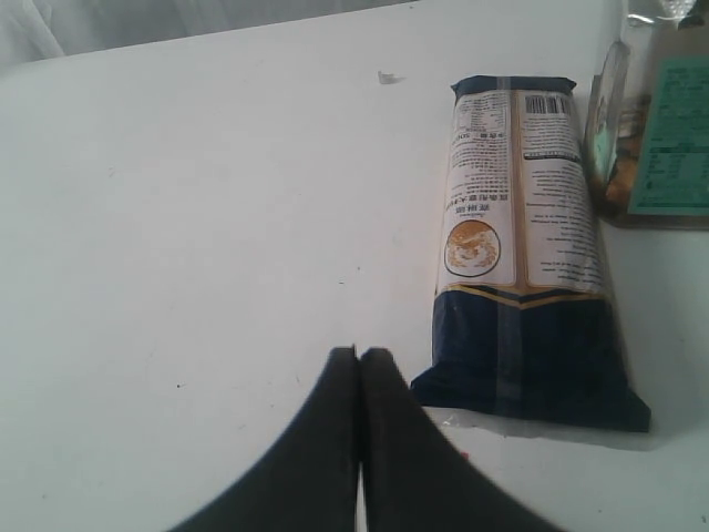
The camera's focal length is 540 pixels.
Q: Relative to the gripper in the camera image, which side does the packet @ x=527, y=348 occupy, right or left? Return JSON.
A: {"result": "right"}
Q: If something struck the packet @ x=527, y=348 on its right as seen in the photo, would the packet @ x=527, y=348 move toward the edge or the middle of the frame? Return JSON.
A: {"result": "the middle"}
